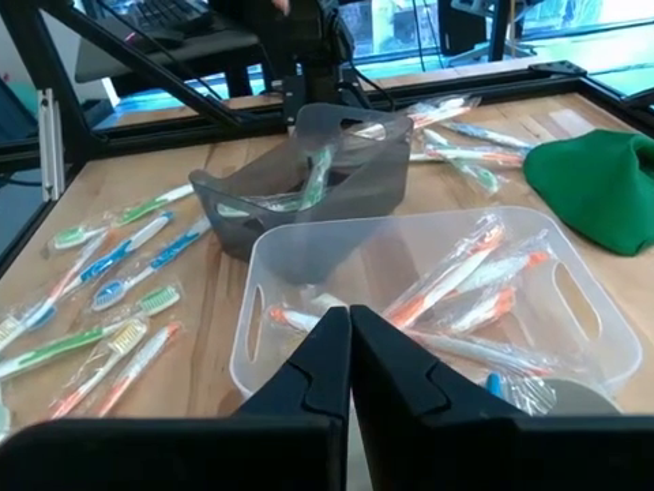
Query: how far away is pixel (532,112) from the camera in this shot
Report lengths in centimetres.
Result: 61.6 centimetres
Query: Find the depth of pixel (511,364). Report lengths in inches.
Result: 8.6 inches
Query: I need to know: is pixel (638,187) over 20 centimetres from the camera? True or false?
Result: True
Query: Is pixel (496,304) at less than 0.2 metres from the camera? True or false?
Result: False
